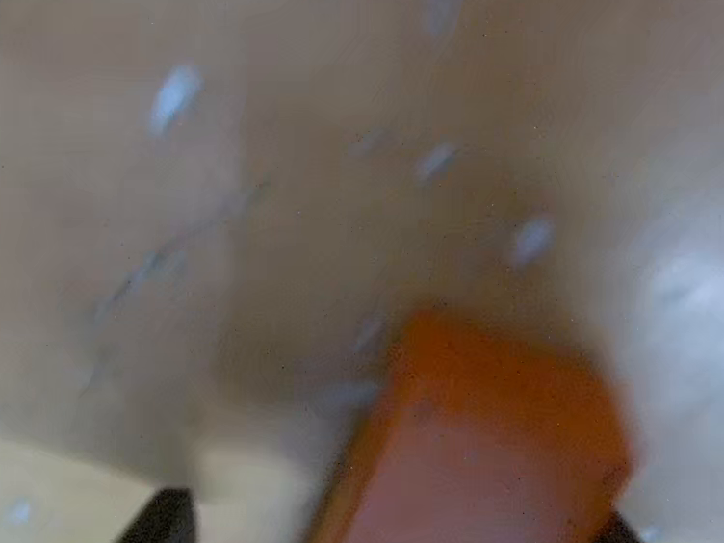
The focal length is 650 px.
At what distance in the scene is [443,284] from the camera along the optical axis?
8.4cm

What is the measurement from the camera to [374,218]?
0.263ft

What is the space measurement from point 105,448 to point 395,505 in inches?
1.93

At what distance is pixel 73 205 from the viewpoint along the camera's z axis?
0.084 metres

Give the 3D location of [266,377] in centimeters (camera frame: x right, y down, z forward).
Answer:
(-1.4, 1.3, 9.6)

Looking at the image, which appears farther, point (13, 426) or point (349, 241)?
point (13, 426)

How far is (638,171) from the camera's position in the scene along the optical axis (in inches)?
2.88

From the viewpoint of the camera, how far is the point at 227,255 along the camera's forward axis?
0.085m

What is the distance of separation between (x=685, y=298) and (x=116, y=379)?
79mm

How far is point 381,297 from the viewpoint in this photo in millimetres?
86

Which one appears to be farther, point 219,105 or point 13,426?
point 13,426

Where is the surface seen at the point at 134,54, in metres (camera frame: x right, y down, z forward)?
(-0.026, -0.024, 0.072)

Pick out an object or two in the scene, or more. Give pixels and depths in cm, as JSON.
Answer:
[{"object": "orange block", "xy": [457, 522], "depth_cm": 8.5}]

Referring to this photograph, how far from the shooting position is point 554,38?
0.066m

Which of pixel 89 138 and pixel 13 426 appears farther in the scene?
pixel 13 426

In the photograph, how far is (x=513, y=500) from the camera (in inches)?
3.27

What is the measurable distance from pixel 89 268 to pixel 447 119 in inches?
2.04

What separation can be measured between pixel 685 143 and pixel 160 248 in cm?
6.5
